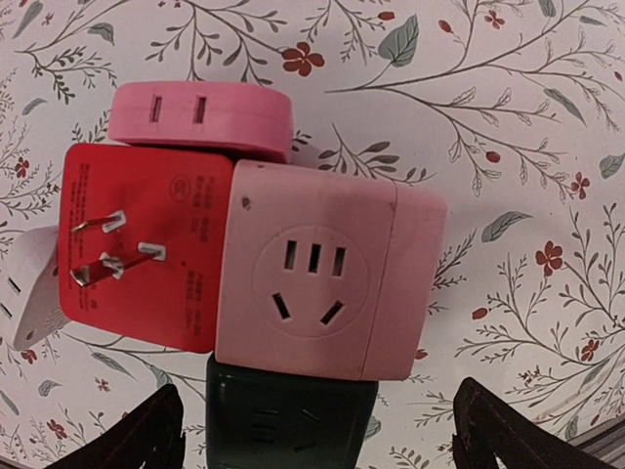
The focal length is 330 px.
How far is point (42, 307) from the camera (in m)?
0.089
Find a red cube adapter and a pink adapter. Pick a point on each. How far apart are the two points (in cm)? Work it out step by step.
Red cube adapter: at (148, 207), depth ≈ 8.7 cm
Pink adapter: at (330, 254), depth ≈ 8.7 cm
Gap across the image ≈ 5.3 cm
Depth gap = 8.7 − 8.7 = 0.0 cm
Straight-line distance = √(gap across the image² + depth gap²) = √(5.3² + 0.0²) = 5.3 cm
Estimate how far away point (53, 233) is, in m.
0.088
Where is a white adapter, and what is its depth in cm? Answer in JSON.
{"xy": [31, 315], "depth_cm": 8.5}
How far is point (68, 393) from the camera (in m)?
0.160
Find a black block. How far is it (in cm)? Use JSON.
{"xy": [270, 420], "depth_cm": 9.4}
